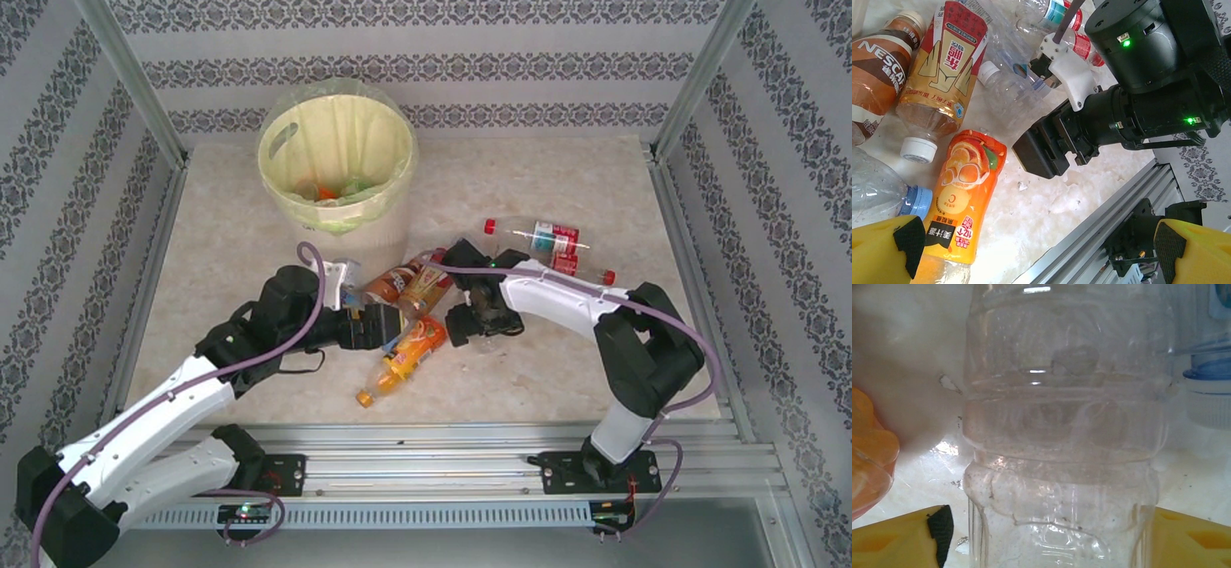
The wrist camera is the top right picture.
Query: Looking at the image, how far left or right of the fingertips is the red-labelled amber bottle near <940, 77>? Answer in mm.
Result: Close to 97 millimetres left.
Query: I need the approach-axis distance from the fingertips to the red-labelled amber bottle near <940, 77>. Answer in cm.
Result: That'd be 16 centimetres.
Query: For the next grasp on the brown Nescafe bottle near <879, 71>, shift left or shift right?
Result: The answer is left.
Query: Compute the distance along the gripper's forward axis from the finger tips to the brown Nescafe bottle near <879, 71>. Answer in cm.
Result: That'd be 14 centimetres.
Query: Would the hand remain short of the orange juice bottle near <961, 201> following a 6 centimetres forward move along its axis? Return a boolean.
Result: true
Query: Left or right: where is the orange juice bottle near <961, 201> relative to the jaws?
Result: left
